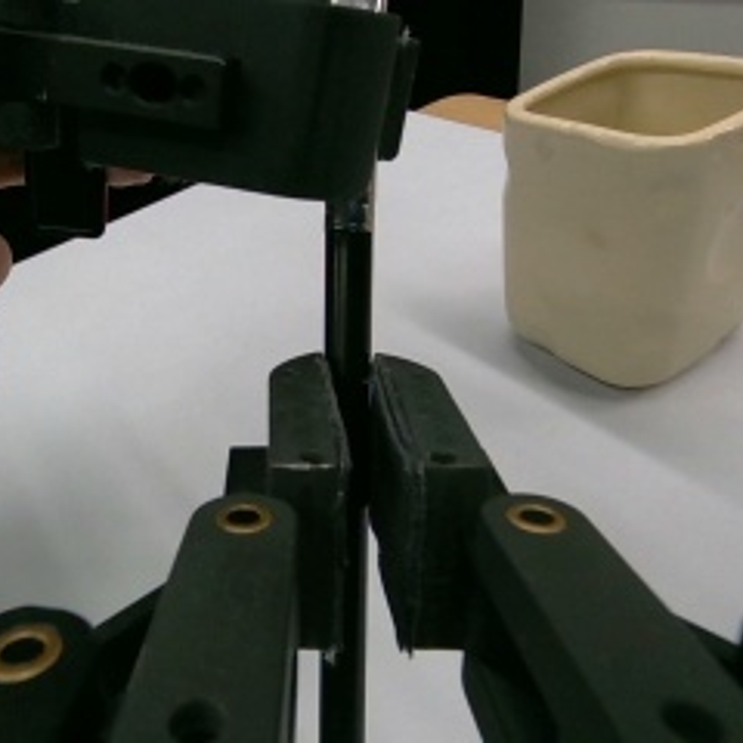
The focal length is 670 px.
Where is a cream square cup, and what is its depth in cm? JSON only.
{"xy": [626, 233], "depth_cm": 22.8}
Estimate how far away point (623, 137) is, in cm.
21.6
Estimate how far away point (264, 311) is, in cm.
38.0
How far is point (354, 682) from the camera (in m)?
0.092
